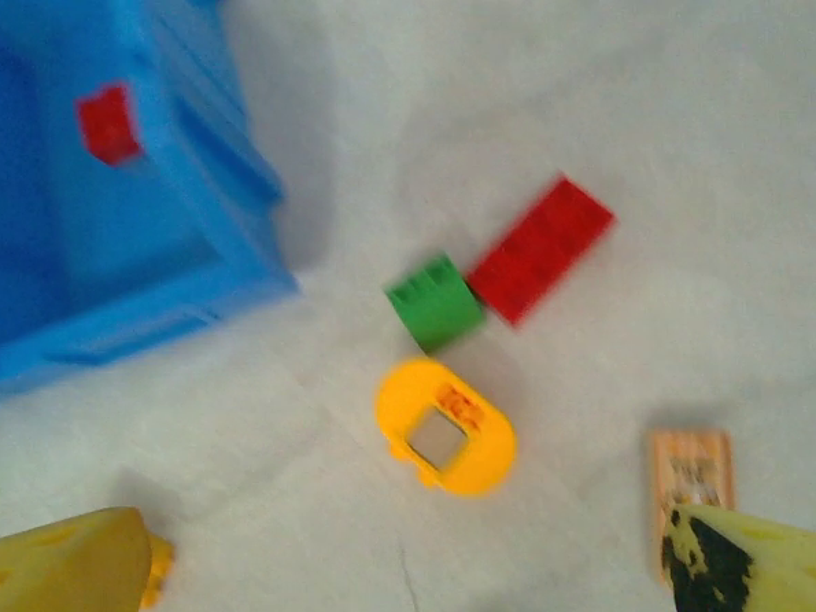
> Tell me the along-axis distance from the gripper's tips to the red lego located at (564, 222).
About 15.8 cm along the axis.
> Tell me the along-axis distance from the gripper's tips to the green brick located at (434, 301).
About 14.1 cm along the axis.
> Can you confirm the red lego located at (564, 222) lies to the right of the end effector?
yes
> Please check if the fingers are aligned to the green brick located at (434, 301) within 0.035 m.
yes
